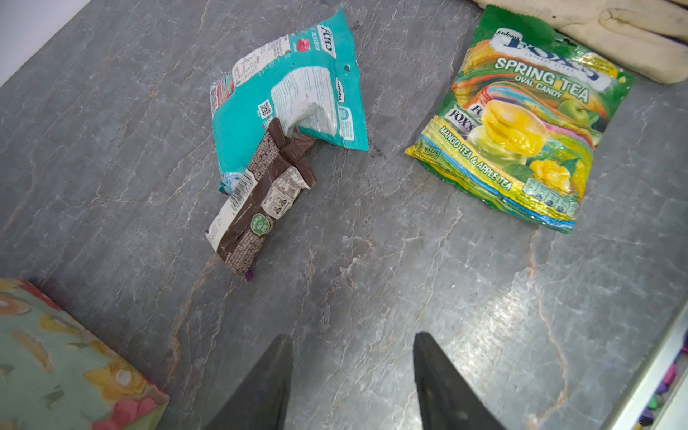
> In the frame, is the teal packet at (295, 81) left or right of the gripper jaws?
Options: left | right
left
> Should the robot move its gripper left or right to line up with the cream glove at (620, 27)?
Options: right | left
right
